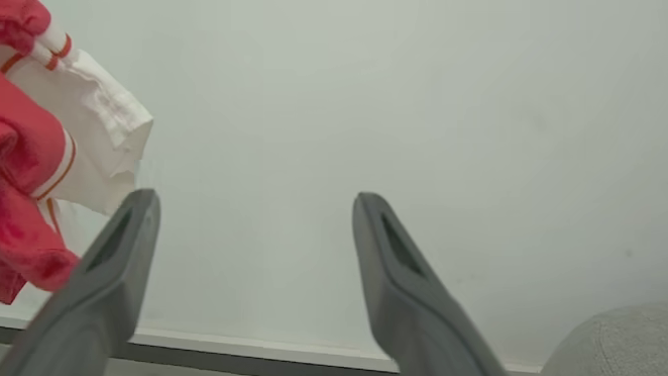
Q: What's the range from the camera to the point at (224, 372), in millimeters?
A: 834 mm
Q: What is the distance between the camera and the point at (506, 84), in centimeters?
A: 59.7 cm
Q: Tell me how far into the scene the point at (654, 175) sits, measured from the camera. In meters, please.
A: 0.618 m
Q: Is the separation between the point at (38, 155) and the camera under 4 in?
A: No
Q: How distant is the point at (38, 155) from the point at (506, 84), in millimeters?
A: 535 mm
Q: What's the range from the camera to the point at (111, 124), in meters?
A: 0.207 m
